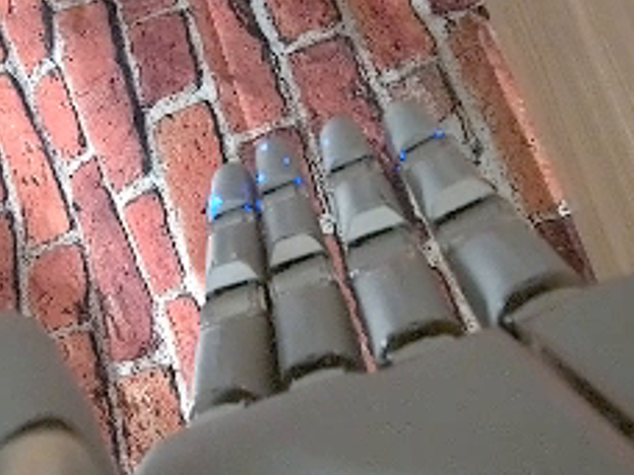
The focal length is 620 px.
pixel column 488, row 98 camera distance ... 56.7cm
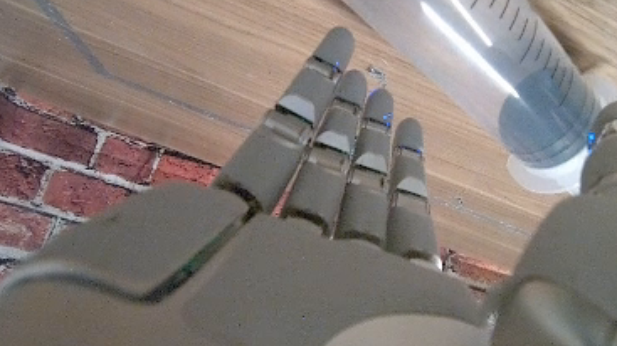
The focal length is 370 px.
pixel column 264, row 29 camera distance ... 25.7cm
